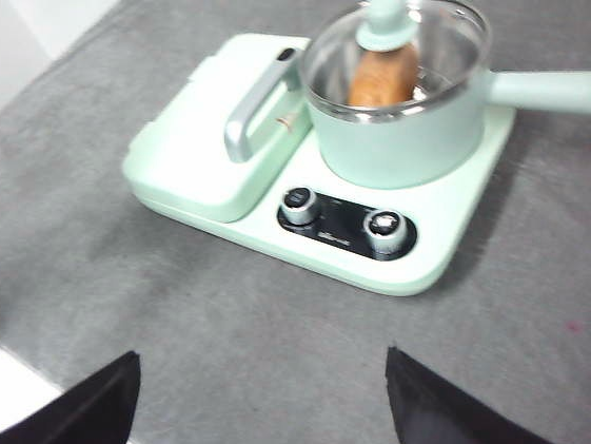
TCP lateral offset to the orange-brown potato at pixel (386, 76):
right 10.4 centimetres
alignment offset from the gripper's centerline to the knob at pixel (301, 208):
right 3.5 centimetres, then down 4.7 centimetres
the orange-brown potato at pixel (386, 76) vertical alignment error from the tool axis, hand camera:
up 6.4 centimetres
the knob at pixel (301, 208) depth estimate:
42.9 centimetres
